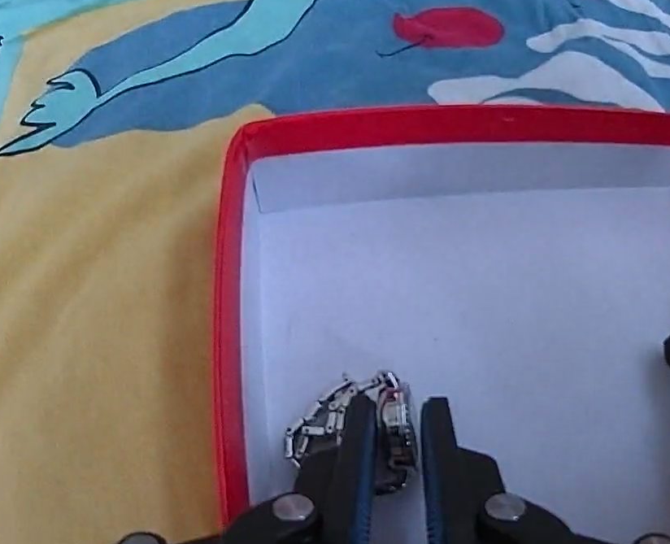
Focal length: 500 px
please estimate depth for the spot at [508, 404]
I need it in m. 0.131 metres
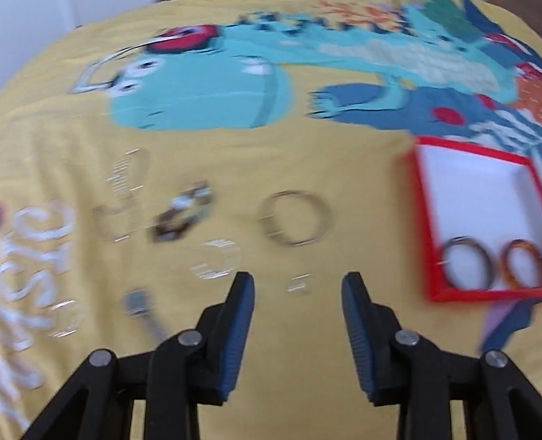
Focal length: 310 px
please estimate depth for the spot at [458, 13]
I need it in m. 0.692 metres
